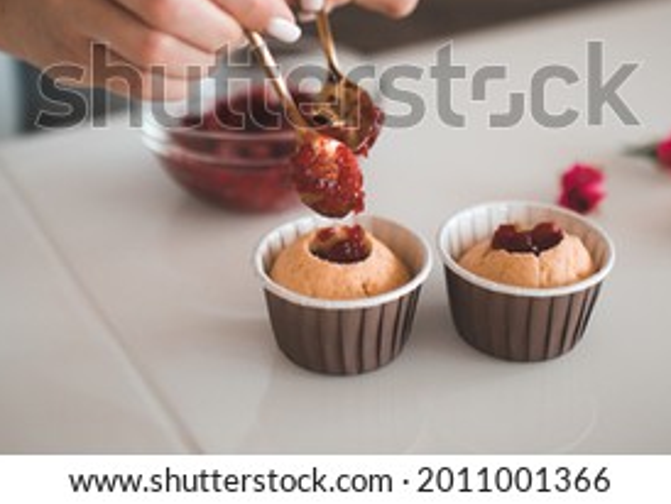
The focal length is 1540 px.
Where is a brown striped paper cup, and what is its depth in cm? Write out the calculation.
Position in the image: (344, 316)
Edges: (273, 324), (427, 277)
Size in the image = sqrt((427 - 273)^2 + (324 - 277)^2) = 161 px
Real size: about 5.8 cm
Depth = focal length * real size / size in the image = 1540 * 5.8 / 161 = 55.5 cm
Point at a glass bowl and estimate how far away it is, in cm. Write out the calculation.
Position in the image: (236, 130)
Edges: (179, 184), (344, 52)
Size in the image = sqrt((344 - 179)^2 + (184 - 52)^2) = 211 px
Real size: about 9.0 cm
Depth = focal length * real size / size in the image = 1540 * 9.0 / 211 = 65.7 cm
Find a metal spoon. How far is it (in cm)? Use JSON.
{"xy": [314, 148], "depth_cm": 58.6}
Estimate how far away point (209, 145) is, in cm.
65.0
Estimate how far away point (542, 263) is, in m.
0.566
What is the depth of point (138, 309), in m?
0.607
